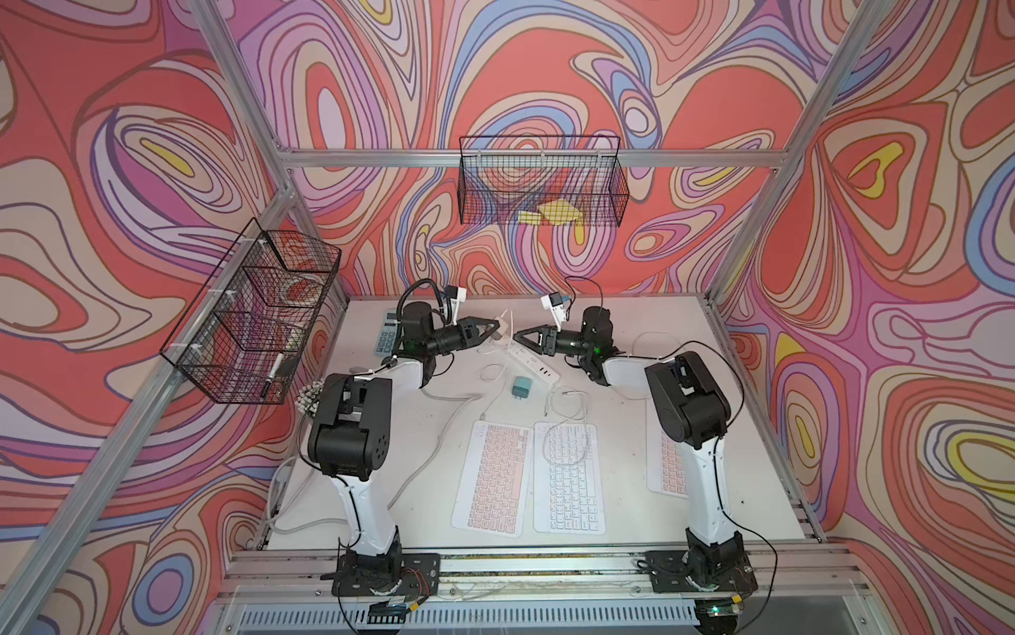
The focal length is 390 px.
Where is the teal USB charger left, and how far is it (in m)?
(521, 387), 0.999 m
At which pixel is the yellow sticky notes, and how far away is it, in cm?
(557, 212), 93.3 cm
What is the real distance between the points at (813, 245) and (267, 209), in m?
1.23
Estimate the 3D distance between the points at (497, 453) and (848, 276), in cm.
81.2
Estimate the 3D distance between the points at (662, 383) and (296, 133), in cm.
94.2
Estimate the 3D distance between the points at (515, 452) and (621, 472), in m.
0.24
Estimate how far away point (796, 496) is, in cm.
89.3
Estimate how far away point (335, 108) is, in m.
0.84
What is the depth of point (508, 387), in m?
1.01
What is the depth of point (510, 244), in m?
1.13
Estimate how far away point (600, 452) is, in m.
0.91
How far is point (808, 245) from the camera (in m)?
0.87
